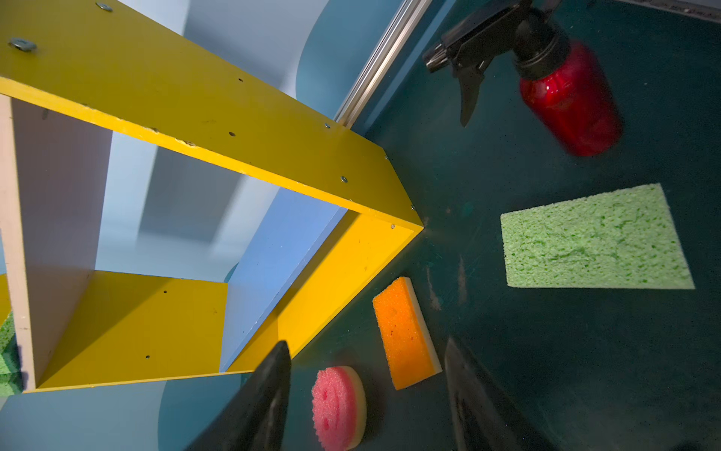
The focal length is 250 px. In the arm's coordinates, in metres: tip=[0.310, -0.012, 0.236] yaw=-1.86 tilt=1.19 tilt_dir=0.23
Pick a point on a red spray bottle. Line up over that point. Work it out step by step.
Red spray bottle: at (565, 98)
Where the gripper would land: (563, 345)
Error right in the image ≈ 0.076 m
Error up in the image ≈ 0.154 m
Image right, in the arm's axes = (cos(yaw), sin(yaw)) = (cos(-1.86), sin(-1.86)) = (-0.285, -0.958)
Image up, in the arm's axes = (-sin(yaw), cos(yaw)) = (0.958, -0.285)
Move = error right · image right + error up · image up = 0.076 · (-0.285, -0.958) + 0.154 · (0.958, -0.285) = (0.126, -0.117) m
Goal = tip + move = (0.310, -0.012) + (0.126, -0.117) = (0.436, -0.129) m
Length of the move = √(0.126² + (-0.117)²) = 0.172 m
Lined up before the move (within 0.02 m)? 0.172 ≥ 0.02, so no
